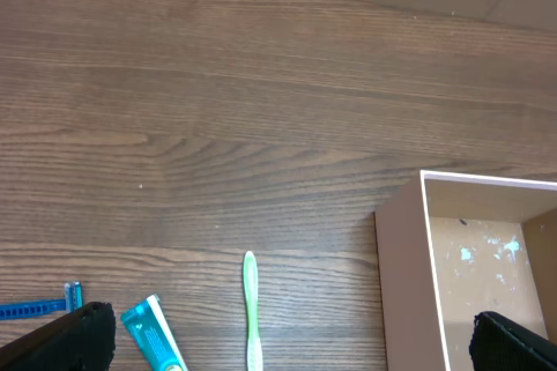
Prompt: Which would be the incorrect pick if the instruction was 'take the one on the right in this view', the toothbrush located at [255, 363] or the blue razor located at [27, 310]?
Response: the blue razor

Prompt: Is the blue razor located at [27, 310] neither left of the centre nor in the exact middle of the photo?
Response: no

